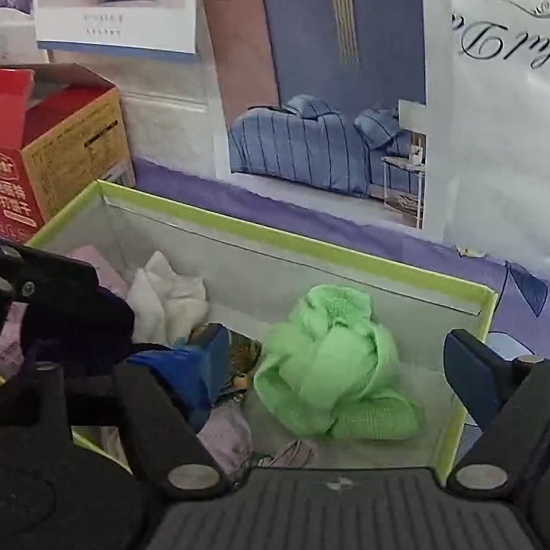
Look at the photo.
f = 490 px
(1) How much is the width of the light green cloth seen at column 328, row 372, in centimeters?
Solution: 7.7
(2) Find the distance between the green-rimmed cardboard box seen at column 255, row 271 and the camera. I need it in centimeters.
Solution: 30.3
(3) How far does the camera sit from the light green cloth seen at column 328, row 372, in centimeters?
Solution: 24.8
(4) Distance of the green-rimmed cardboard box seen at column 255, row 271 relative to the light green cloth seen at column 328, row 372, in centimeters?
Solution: 8.6
